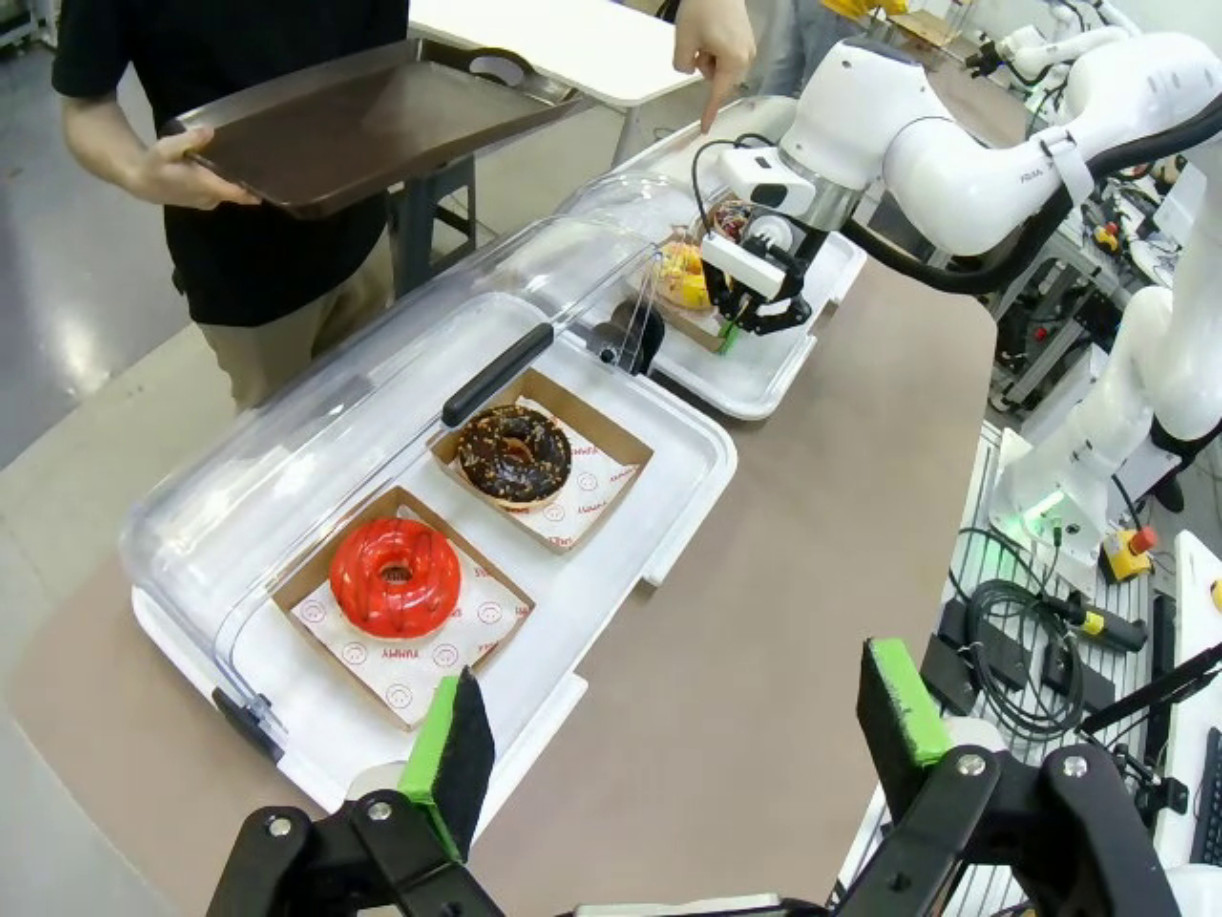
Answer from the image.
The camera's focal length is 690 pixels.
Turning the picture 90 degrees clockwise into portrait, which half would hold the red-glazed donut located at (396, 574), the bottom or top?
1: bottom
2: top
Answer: 2
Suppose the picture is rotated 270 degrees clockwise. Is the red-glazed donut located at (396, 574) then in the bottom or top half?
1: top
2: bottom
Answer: 2
